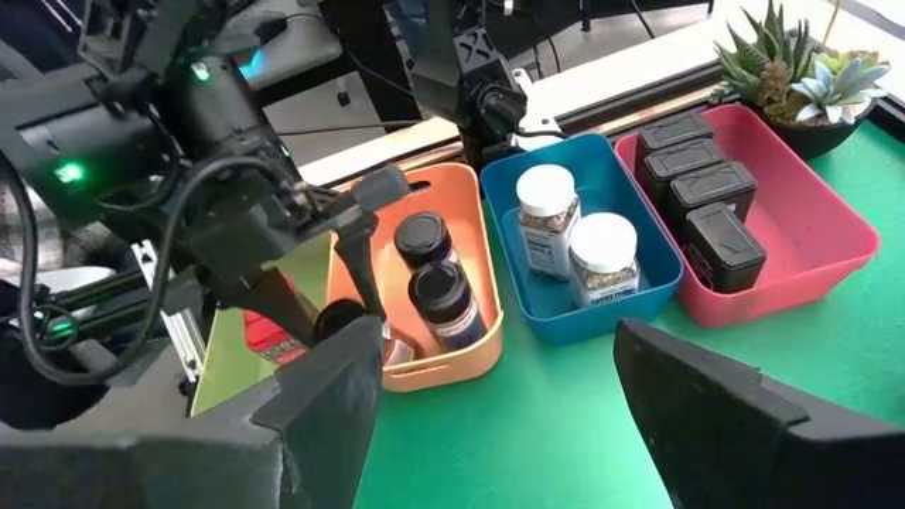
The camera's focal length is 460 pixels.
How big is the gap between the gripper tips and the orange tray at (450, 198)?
40.2 centimeters
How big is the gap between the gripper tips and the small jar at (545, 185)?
27.9 centimeters
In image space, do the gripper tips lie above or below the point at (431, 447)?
above
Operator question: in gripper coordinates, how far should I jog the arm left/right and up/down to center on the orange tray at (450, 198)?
left by 1.9 centimeters; down by 6.0 centimeters
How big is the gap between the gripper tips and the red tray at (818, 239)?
38.4 centimeters
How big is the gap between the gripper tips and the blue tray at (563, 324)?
26.7 centimeters
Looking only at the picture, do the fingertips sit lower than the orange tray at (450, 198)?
yes
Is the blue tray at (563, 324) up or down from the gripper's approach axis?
down
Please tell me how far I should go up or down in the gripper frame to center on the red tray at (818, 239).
down by 6.0 centimeters
